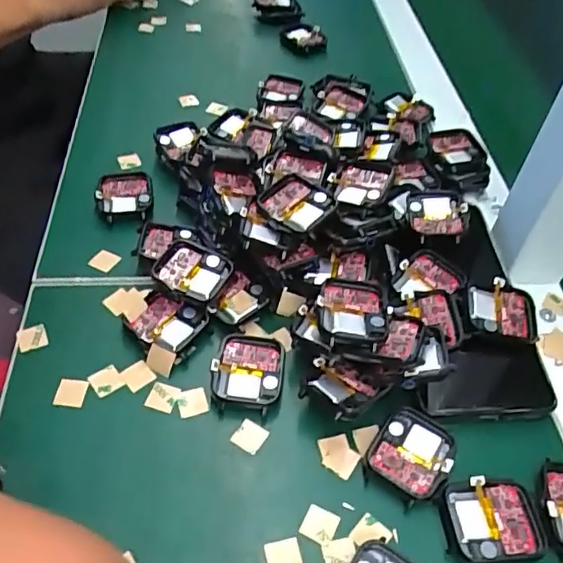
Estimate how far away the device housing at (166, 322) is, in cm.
33.2
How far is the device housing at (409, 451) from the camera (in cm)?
28.7
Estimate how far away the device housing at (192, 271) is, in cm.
34.9
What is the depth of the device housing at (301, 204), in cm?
34.4
